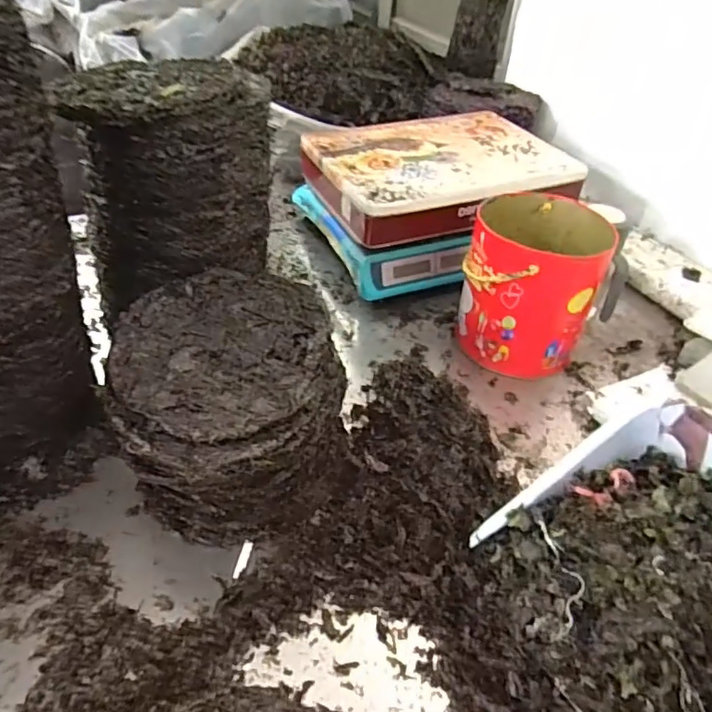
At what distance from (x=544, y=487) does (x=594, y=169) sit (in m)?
0.72

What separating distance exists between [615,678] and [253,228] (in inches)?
22.20

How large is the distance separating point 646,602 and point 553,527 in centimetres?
9.4

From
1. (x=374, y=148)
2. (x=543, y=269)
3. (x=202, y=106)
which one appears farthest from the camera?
(x=374, y=148)

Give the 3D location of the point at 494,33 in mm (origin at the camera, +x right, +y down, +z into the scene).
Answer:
(300, -700, 1213)

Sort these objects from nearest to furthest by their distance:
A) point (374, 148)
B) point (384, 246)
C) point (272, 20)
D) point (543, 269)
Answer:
point (543, 269) < point (384, 246) < point (374, 148) < point (272, 20)

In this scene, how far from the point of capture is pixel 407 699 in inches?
17.39

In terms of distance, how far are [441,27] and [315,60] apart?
544mm

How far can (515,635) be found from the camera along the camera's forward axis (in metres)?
0.46

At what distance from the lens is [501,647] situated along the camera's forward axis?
454mm

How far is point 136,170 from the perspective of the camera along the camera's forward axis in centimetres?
56.1

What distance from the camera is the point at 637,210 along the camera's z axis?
3.145ft

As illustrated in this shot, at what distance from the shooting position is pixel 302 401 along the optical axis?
466 mm

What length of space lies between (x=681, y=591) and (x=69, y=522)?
55.2cm

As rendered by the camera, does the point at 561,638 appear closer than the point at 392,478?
Yes

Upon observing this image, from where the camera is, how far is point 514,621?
1.545 feet

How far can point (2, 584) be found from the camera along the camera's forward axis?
0.50m

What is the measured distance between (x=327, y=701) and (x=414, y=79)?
112.2cm

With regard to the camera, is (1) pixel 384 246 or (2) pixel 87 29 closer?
(1) pixel 384 246

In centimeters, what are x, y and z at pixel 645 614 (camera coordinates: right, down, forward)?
(22.8, 20.3, 43.9)

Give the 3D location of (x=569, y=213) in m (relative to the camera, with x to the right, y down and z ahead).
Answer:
(0.279, -0.186, 0.729)

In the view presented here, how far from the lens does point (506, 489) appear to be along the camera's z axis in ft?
1.95

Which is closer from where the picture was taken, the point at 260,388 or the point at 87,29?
the point at 260,388
